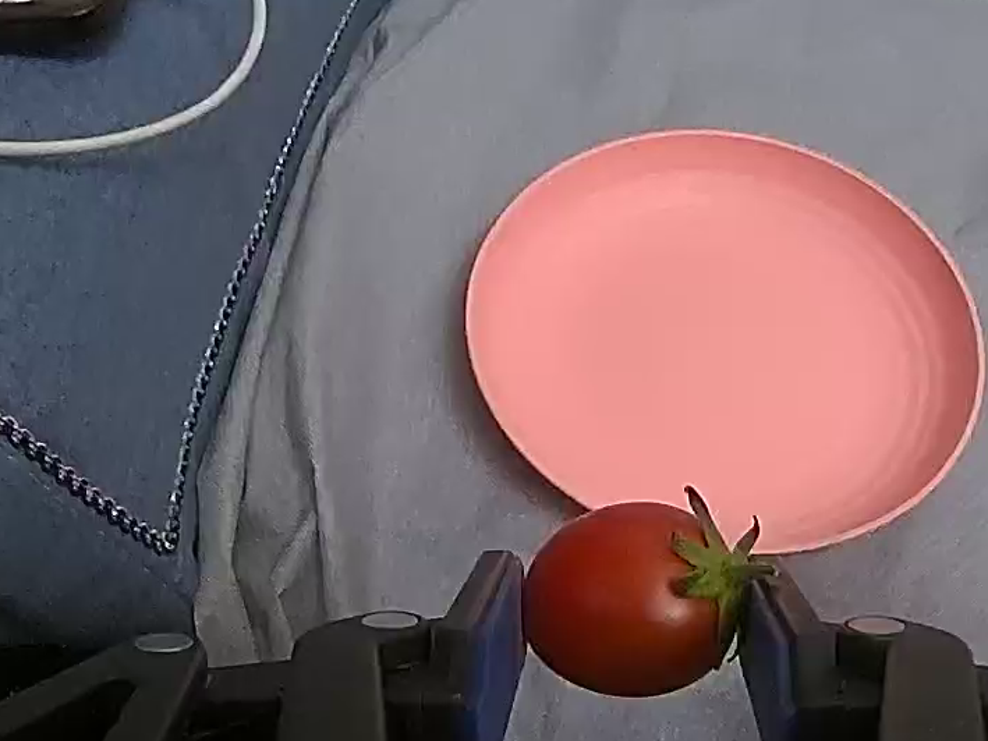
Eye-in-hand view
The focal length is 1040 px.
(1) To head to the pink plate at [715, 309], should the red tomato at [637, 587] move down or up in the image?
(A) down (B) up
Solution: B
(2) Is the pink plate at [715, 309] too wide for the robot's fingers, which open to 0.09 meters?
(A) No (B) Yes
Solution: B
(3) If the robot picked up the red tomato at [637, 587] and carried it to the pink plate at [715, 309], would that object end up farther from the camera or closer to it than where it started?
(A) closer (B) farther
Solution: B
